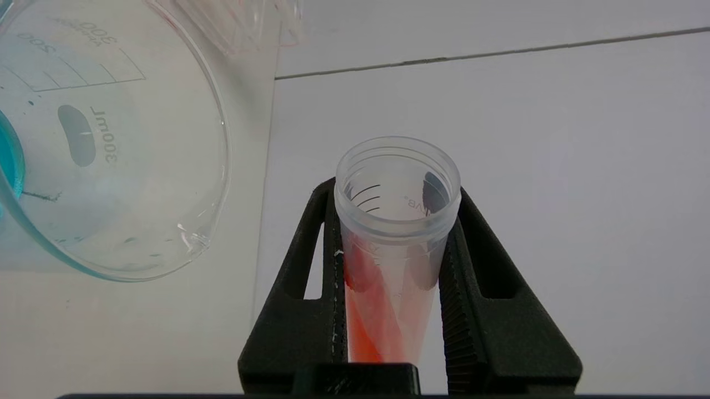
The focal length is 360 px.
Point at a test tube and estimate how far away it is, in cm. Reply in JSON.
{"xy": [397, 180], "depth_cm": 12.4}
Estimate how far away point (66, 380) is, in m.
0.176
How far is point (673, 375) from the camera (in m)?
0.274
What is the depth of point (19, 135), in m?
0.154
